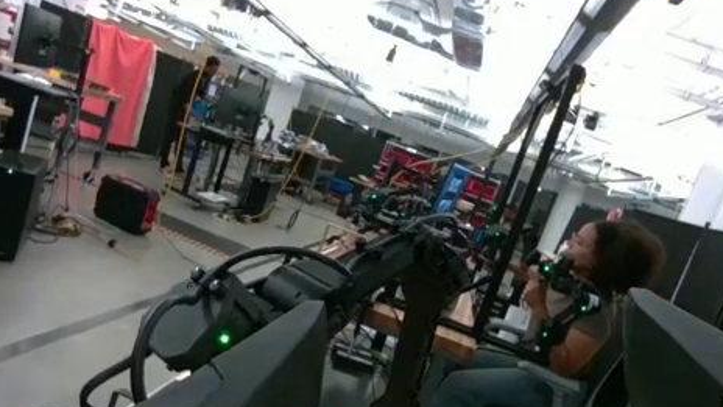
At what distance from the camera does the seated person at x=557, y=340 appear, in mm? Approx. 1794 mm.
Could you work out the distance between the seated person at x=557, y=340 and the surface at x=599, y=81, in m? Approx. 3.868 m.
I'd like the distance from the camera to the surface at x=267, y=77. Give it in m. Approx. 5.618 m.
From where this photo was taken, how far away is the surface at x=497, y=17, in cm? Approx. 444.9 cm.
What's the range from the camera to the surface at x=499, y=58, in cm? Approx. 517.5 cm.
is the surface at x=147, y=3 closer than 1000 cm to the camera Yes.
